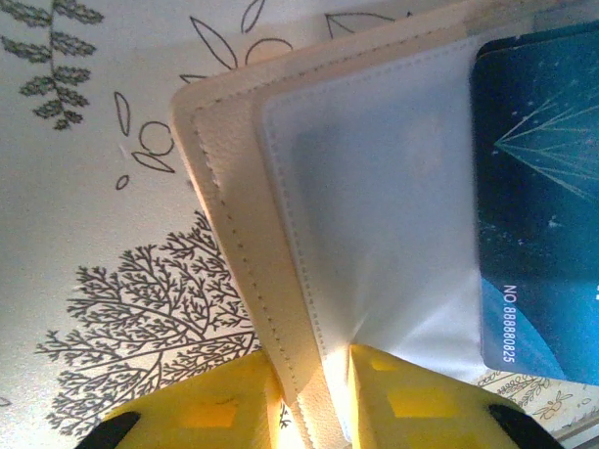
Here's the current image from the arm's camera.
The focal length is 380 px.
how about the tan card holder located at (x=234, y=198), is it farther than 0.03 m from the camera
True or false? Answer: True
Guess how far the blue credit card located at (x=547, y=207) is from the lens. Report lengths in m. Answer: Approx. 0.081 m
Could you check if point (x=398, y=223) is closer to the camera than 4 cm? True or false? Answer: False
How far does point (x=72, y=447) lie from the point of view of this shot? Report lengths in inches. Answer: Approx. 3.2 in
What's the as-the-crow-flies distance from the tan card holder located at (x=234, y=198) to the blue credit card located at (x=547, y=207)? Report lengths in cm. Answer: Approx. 6.6 cm
